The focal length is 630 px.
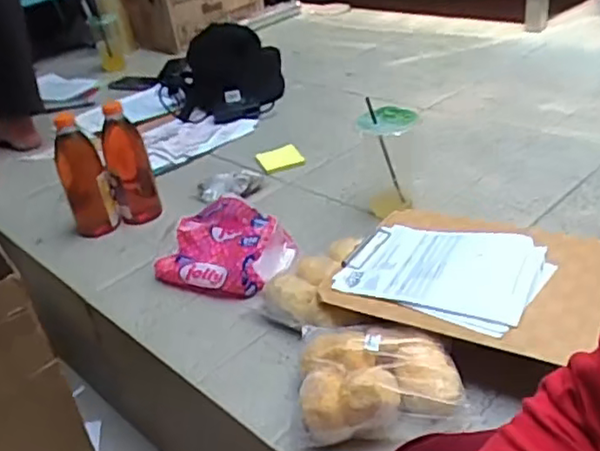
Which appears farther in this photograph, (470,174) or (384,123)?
(470,174)

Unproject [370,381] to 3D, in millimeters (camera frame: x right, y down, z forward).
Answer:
(66, 146, 592)

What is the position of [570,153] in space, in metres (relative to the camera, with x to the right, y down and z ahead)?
(0.468, -0.124, 1.093)

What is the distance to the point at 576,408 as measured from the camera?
1.023 ft

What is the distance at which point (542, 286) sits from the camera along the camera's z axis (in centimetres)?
69.7

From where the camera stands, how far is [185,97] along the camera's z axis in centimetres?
147.4

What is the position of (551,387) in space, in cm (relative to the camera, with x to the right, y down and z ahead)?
(13.4, 8.6, 33.6)

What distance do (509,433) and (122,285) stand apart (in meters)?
0.664

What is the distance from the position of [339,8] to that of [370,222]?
1.234 m

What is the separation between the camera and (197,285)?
2.810ft

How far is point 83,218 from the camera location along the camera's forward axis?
102.0 cm

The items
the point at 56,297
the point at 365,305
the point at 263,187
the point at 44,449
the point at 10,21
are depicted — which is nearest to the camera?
the point at 365,305

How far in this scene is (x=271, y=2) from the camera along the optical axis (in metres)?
2.248

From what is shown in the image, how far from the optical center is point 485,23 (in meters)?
1.750

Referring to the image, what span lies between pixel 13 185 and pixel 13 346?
479 mm

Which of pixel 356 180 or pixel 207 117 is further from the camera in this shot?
pixel 207 117

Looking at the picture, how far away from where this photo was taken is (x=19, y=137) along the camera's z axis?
1.367m

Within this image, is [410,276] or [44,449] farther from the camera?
[44,449]

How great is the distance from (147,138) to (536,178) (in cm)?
75.7

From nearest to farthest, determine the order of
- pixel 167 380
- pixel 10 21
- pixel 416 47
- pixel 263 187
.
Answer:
pixel 167 380 < pixel 263 187 < pixel 10 21 < pixel 416 47

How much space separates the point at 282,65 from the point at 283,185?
0.528 metres

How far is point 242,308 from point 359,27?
51.61 inches

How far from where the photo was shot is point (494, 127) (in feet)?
4.105
